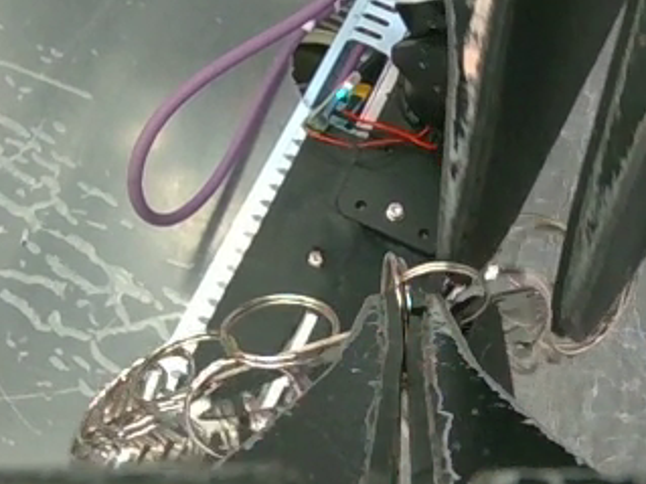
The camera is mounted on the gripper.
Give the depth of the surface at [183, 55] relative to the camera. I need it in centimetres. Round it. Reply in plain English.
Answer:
The camera sees the surface at [183, 55] at a depth of 55cm.
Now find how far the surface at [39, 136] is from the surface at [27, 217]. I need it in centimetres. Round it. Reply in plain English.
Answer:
From the surface at [27, 217] to the surface at [39, 136] it is 5cm.
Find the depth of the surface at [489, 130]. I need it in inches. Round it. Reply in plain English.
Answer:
From the lens, the surface at [489, 130] is about 6in away.
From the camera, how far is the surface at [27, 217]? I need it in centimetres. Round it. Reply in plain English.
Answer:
In camera coordinates, the surface at [27, 217] has a depth of 52cm.
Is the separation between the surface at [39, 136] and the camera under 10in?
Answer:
No
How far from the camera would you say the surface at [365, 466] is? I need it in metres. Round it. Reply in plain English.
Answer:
The surface at [365, 466] lies at roughly 0.08m from the camera.
